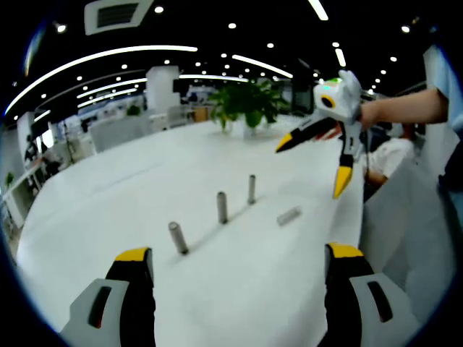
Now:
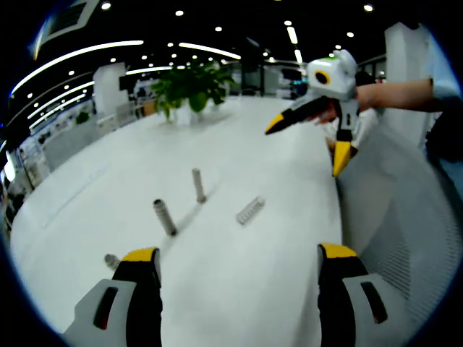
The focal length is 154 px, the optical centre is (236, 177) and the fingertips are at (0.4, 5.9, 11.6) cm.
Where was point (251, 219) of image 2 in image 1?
[288, 222]
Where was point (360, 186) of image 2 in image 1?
[383, 214]
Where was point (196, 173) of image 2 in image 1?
[252, 178]
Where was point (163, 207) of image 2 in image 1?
[224, 199]
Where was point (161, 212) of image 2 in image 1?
[221, 202]
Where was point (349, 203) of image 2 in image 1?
[372, 228]
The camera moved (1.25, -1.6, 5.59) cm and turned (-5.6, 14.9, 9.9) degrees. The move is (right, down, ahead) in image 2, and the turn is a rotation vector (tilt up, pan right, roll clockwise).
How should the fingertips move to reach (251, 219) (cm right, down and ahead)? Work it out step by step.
In image 1: (288, 222)
Lens distortion: too large to triangulate
Depth by eye ≈ 20.6 cm
Right of the camera ≈ 2.1 cm
Down from the camera ≈ 5.8 cm
Offset = (right, down, depth) - fingertips = (2.1, 5.8, 20.6) - (0.4, 5.9, 11.6) = (1.7, -0.1, 9.0) cm
Between the fingers? no
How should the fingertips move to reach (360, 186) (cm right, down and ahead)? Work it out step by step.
In image 1: (383, 214)
Lens distortion: too large to triangulate
Depth by eye ≈ 19.9 cm
Right of the camera ≈ 21.3 cm
Down from the camera ≈ 1.6 cm
Offset = (right, down, depth) - fingertips = (21.3, 1.6, 19.9) - (0.4, 5.9, 11.6) = (20.9, -4.3, 8.3) cm
Between the fingers? no
